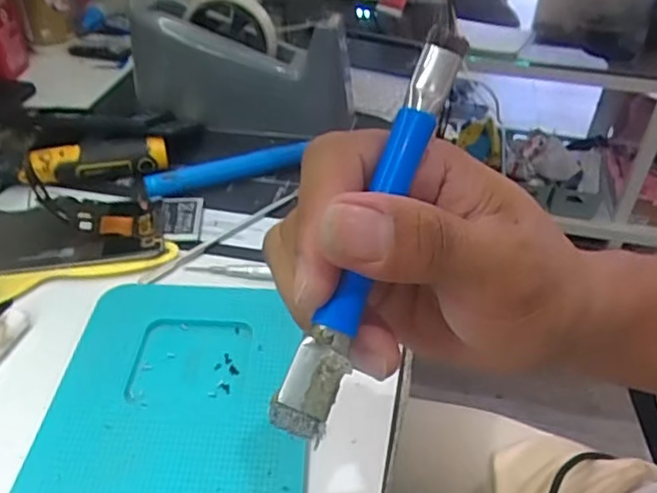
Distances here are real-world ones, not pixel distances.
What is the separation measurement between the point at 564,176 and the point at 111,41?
0.919 metres

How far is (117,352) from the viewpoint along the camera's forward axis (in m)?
0.360

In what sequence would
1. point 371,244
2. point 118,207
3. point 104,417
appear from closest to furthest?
point 371,244
point 104,417
point 118,207

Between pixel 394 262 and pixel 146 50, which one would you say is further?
pixel 146 50

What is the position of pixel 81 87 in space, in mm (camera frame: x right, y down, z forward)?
(-253, -162, 626)

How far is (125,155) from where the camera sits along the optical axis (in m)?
0.486

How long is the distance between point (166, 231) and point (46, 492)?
196 mm

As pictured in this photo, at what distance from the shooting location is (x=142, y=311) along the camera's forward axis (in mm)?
385

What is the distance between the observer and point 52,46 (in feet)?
2.135

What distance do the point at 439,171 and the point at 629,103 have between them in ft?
5.193

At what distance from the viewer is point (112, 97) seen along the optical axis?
2.012ft

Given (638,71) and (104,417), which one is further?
(638,71)

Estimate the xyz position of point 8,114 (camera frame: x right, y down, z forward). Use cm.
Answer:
(-27.3, -11.3, 52.2)

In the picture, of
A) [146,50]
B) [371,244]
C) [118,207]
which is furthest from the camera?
[146,50]

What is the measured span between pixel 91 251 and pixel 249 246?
10.8 centimetres

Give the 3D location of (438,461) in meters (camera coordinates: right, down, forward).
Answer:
(0.110, 0.215, 0.611)

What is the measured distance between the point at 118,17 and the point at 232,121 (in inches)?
9.04

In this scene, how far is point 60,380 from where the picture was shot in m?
0.349

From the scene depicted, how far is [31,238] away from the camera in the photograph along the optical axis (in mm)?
415

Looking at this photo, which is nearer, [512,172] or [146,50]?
[146,50]

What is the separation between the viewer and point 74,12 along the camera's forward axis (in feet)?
2.181

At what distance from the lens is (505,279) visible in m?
0.182

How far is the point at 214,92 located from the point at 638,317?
417 millimetres
